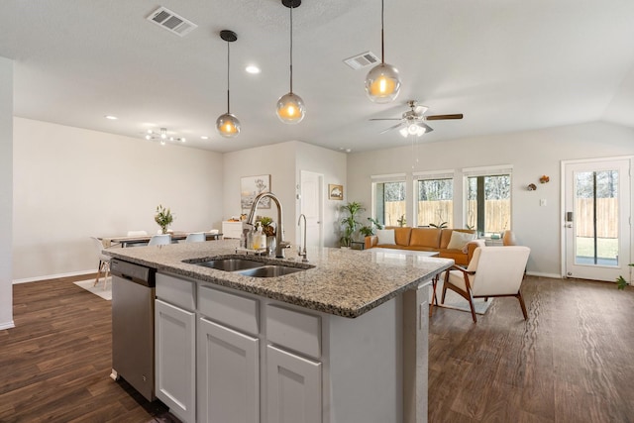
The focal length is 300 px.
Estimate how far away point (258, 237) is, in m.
1.984
